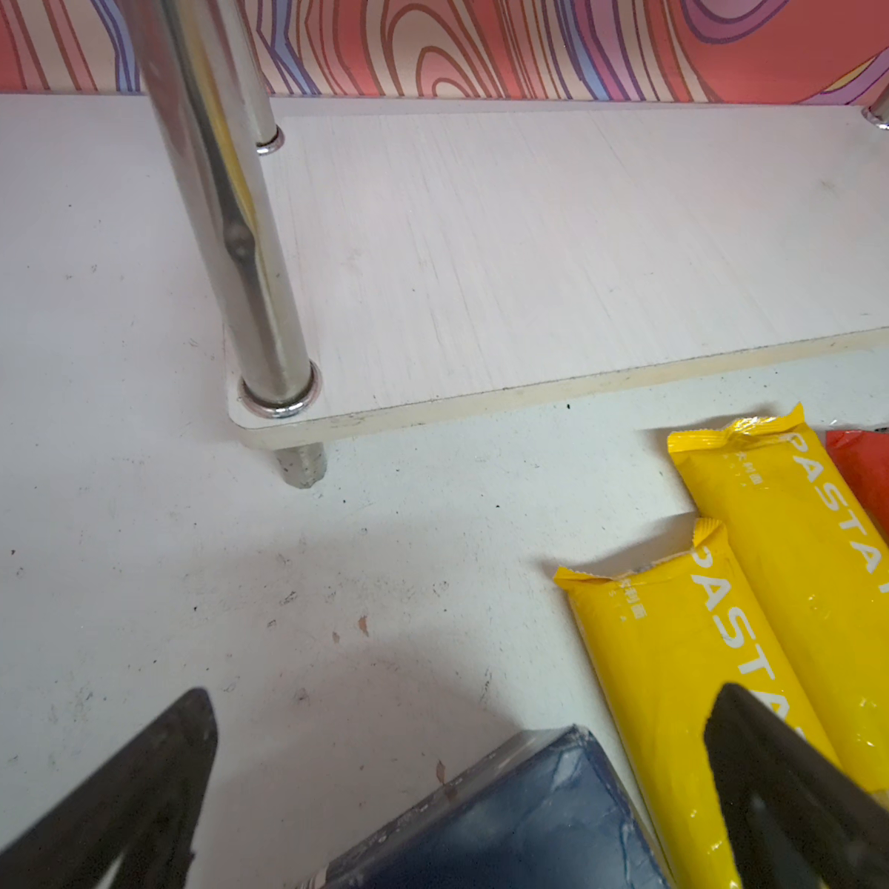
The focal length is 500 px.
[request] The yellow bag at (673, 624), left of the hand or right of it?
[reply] right
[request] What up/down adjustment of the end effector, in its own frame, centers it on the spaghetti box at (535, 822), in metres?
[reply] 0.056 m down
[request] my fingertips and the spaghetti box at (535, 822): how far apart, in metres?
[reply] about 0.061 m
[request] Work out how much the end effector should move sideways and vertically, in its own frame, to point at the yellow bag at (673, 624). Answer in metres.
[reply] 0.093 m right and 0.074 m down
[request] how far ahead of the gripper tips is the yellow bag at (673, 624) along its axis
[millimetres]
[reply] about 92 mm
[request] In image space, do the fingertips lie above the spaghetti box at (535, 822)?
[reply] yes
